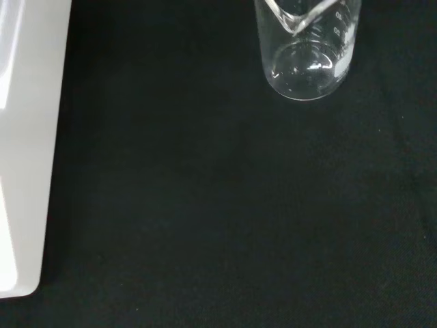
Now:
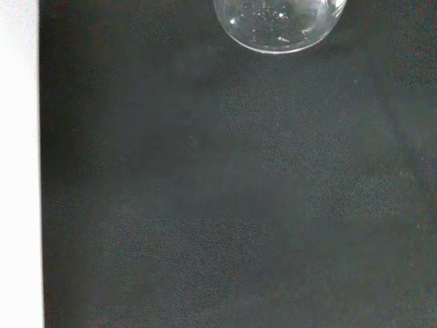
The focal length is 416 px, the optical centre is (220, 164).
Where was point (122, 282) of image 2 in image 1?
[117, 210]
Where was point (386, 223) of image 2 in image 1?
[359, 174]
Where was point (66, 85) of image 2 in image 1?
[89, 43]
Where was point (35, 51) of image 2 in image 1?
[65, 13]
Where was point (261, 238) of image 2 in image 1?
[241, 181]
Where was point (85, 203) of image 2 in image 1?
[94, 143]
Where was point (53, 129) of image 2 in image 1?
[74, 81]
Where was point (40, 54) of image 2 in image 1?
[70, 17]
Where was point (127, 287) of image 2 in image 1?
[121, 214]
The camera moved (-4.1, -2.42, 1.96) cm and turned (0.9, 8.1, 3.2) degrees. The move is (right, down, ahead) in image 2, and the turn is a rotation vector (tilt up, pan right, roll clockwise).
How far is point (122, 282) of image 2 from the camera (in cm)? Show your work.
Match in image 1: (117, 210)
Lens distortion: small
Without the rotation = (117, 210) rotated by (-0.9, -8.1, -3.2) degrees = (55, 227)
Disparity in x = 55 − 122 = -67 px
Pixels from centre = 55 − 220 = -165 px
Depth = (focal length × move right − pixels from centre × move ahead) ÷ disparity = (416 × (-4.1) − (-165) × 1.96) ÷ (-67) = (-1705.6 − (-323.4)) ÷ (-67) = -1382.2 ÷ (-67) = 20.6 cm
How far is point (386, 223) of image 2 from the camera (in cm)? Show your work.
Match in image 1: (359, 174)
Lens distortion: small
Without the rotation = (359, 174) rotated by (-0.9, -8.1, -3.2) degrees = (297, 174)
Disparity in x = 297 − 386 = -89 px
Pixels from centre = 297 − 220 = 77 px
Depth = (focal length × move right − pixels from centre × move ahead) ÷ disparity = (416 × (-4.1) − 77 × 1.96) ÷ (-89) = (-1705.6 − 150.92) ÷ (-89) = -1856.52 ÷ (-89) = 20.9 cm
